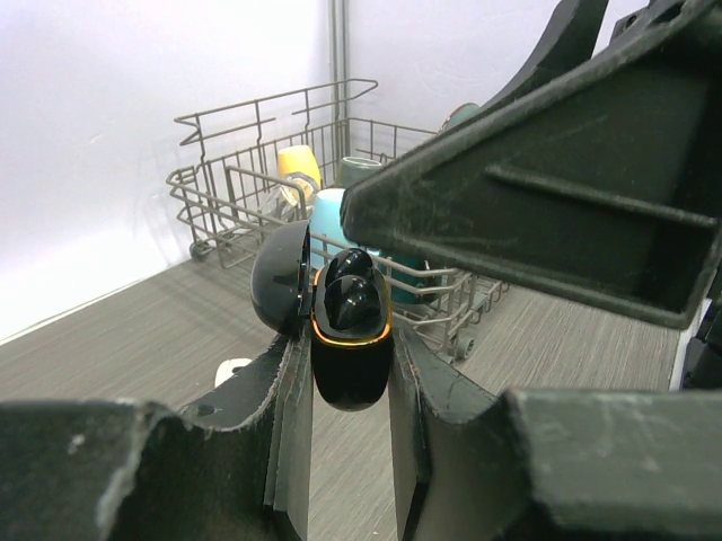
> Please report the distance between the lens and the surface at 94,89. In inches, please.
The surface at 94,89 sits about 23.6 in away.
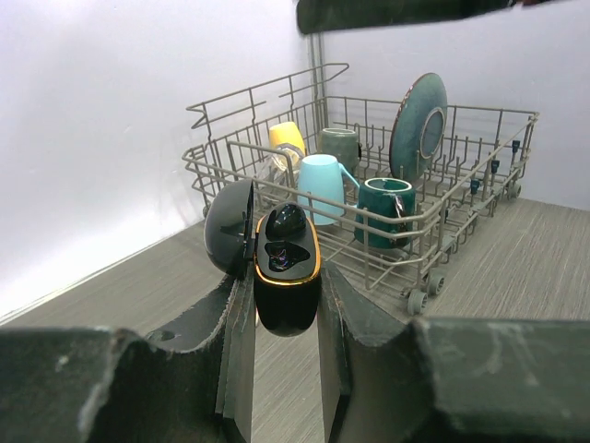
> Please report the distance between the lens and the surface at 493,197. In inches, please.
The surface at 493,197 sits about 23.0 in away.
